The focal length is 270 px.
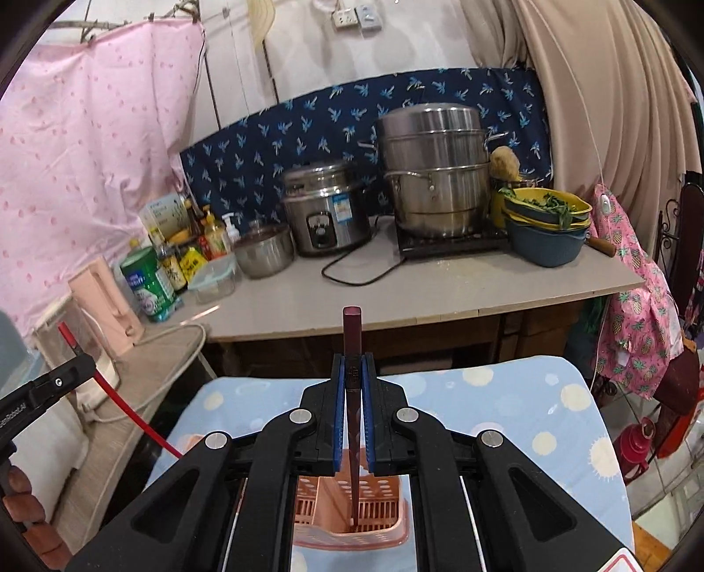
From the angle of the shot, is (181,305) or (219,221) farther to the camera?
(219,221)

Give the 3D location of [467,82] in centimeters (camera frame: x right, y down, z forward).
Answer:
(39.2, -73.8, 66.4)

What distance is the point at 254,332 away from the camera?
53.3 centimetres

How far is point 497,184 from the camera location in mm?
649

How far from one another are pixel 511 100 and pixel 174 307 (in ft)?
4.20

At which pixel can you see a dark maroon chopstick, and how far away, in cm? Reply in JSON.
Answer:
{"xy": [353, 343], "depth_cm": 10.5}

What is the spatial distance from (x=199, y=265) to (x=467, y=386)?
874mm

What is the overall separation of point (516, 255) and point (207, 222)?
0.98 m

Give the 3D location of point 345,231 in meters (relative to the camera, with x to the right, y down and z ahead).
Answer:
(-0.023, -0.178, 0.742)

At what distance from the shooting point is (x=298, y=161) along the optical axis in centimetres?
89.6

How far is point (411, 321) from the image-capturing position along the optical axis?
478mm

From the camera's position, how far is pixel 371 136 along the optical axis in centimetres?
82.2

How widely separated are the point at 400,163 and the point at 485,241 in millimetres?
277

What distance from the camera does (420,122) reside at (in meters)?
0.48

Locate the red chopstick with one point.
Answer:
[128, 409]

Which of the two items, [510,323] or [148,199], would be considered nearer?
[510,323]

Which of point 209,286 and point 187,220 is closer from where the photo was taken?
point 209,286

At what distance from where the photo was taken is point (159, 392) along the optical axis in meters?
0.36

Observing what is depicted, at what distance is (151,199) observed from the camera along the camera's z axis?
0.80 m
